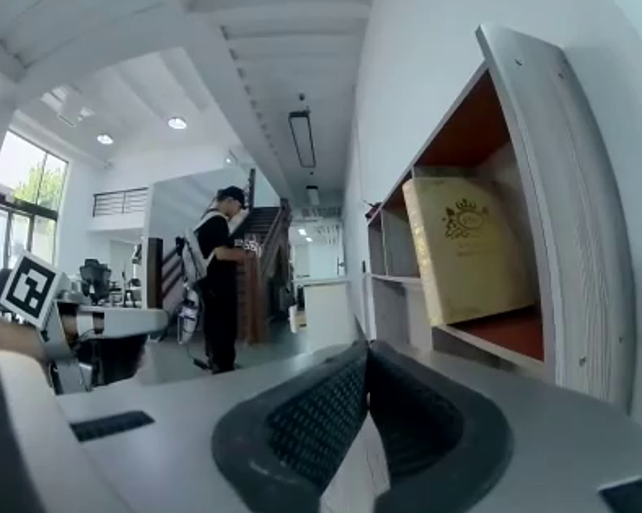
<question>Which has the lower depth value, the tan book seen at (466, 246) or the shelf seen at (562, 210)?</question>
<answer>shelf</answer>
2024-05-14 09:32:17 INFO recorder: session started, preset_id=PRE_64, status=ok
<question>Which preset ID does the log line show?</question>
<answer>The log line shows the preset ID PRE_64.</answer>
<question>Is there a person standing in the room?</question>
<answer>Yes, there is.</answer>
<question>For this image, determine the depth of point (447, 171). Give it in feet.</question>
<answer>1.3</answer>
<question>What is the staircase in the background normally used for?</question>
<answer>It is used for walking up and down between floors.</answer>
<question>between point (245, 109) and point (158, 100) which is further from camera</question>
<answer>point (158, 100)</answer>
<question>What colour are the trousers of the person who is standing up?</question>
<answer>Black</answer>
